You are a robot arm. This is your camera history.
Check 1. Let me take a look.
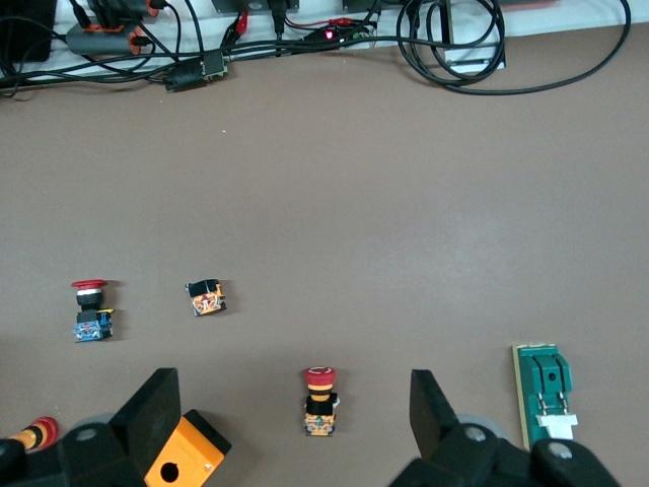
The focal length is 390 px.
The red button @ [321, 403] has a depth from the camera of 46.0 cm.
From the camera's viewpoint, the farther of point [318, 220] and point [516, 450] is point [318, 220].
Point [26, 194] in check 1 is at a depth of 55.3 cm.
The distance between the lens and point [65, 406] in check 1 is 51.3 cm.
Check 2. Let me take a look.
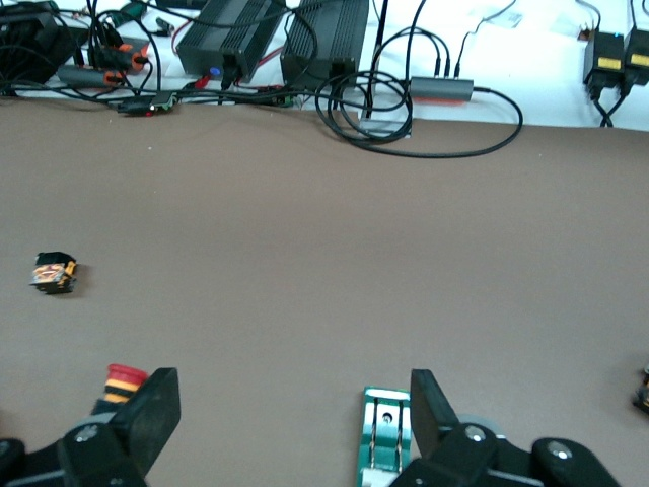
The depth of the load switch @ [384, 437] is 32.2 cm.
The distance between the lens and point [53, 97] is 66.8 cm.
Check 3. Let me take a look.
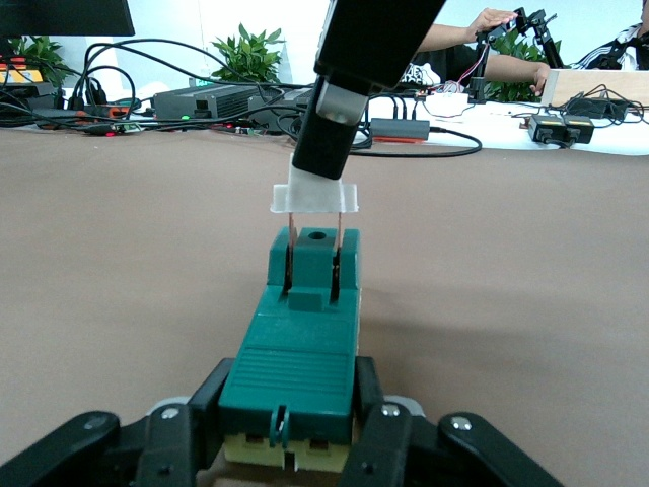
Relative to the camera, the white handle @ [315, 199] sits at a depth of 17.8 cm.
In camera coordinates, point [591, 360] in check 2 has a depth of 39.0 cm.
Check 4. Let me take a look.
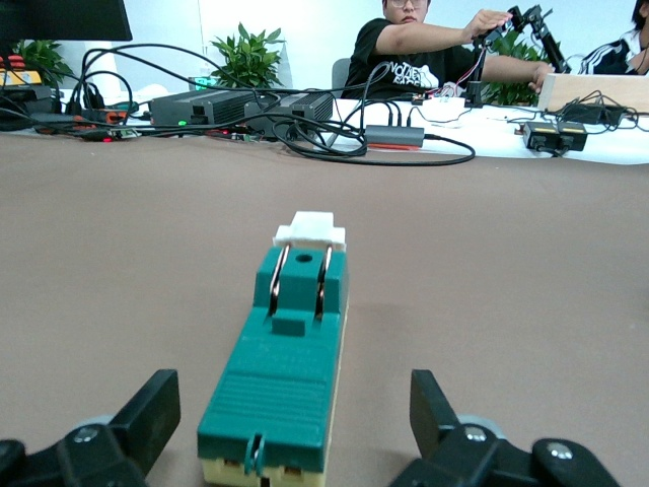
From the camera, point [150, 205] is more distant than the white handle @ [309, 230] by 16.8 cm.
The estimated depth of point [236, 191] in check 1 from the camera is 52.7 cm.
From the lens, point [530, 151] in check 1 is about 50.2 cm away.
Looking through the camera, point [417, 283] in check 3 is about 24.2 cm away.
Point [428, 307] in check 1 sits 49.0 cm from the camera.
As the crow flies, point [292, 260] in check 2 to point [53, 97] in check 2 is 54.4 cm.
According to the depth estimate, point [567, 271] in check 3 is 25.9 cm from the camera.
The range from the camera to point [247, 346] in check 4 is 16.4 cm.
